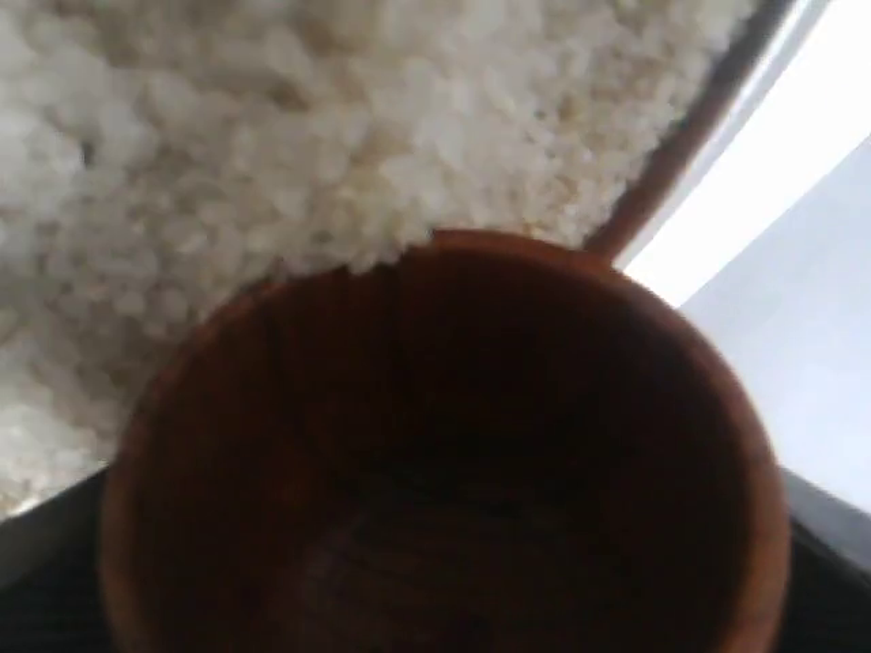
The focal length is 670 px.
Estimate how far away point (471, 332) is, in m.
0.10
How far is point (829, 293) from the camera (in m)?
0.42
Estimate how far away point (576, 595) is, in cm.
10.3
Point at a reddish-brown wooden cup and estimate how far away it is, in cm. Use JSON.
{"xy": [449, 464], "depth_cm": 11.6}
